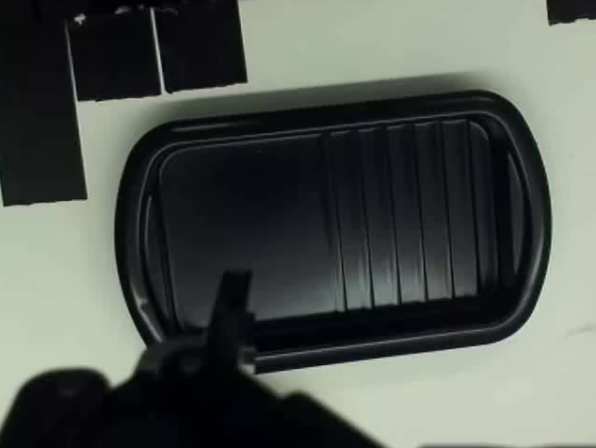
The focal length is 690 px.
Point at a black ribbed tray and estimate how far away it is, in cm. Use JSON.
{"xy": [371, 201], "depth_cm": 43.4}
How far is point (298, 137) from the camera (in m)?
0.425
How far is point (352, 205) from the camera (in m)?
0.434
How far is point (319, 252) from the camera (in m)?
0.436
